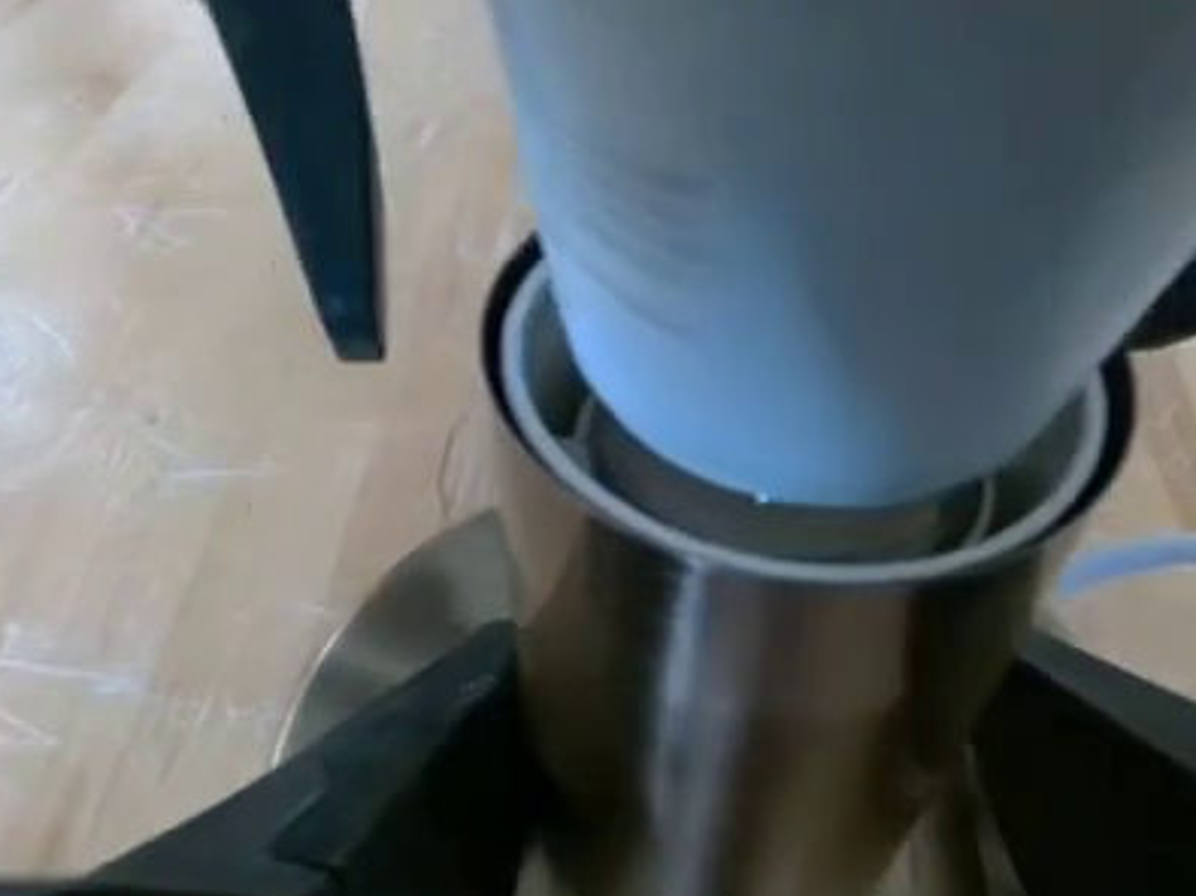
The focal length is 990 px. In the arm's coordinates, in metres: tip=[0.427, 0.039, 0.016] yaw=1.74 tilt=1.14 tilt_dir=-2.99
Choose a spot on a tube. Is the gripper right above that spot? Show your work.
Tube: at (607, 788)
Going straight down, the gripper lands at: (736, 790)
Gap right in the picture ≈ -0.016 m
Gap up in the picture ≈ -0.018 m
Picture right, in the arm's axes = (cos(yaw), sin(yaw)) = (cos(1.74), sin(1.74)) = (-0.168, 0.986)
Picture up, in the arm's axes = (-sin(yaw), cos(yaw)) = (-0.986, -0.168)
Move = gap right × picture right + gap up × picture up = -0.016 × (-0.168, 0.986) + (-0.018) × (-0.986, -0.168) = (0.020, -0.013) m
New position = tip + move = (0.427, 0.039) + (0.020, -0.013) = (0.447, 0.026) m
Length of the move = √(0.020² + (-0.013)²) = 0.024 m
Lined up (within 0.02 m)? 0.024 ≥ 0.02, so no
